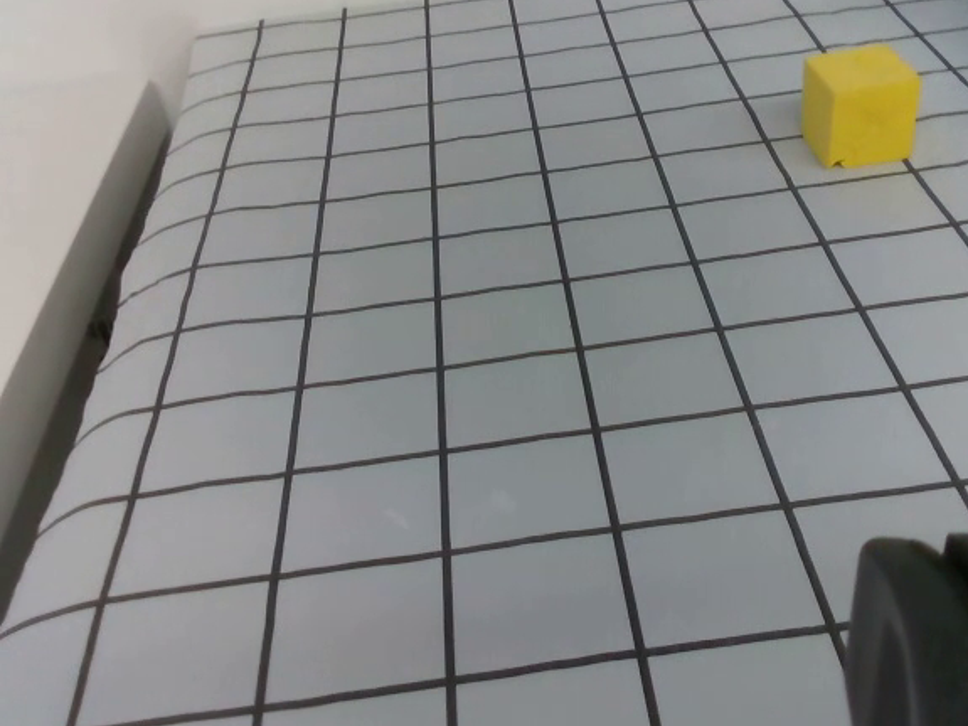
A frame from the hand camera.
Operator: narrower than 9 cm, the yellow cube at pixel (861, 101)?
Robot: yes
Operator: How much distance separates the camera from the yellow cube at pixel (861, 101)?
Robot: 42 cm
